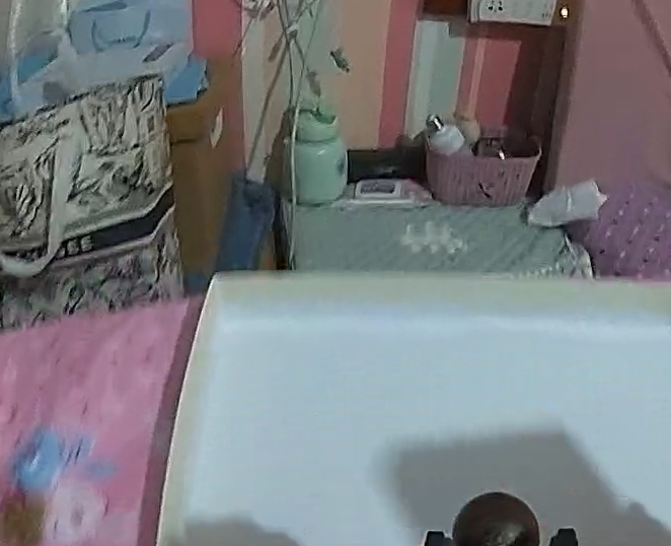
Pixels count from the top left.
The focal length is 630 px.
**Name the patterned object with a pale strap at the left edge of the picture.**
It is a large black-and-white patterned bag.

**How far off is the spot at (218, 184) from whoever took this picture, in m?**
It's roughly 0.990 m from the lens.

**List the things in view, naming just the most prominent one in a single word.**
Tray

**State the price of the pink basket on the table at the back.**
Can't tell from a photo.

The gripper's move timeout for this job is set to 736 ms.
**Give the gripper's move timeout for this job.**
736 ms

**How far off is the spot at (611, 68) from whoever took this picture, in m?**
Looks like 0.931 m.

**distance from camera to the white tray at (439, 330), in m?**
0.387 m.

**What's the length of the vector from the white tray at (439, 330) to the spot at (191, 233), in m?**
Around 0.573 m.

